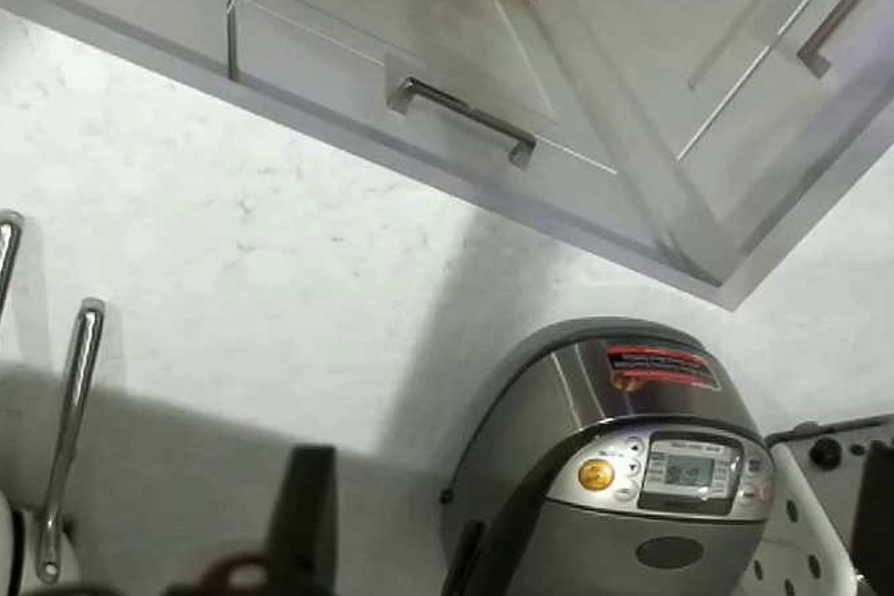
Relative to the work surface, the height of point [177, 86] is 0.0 inches.
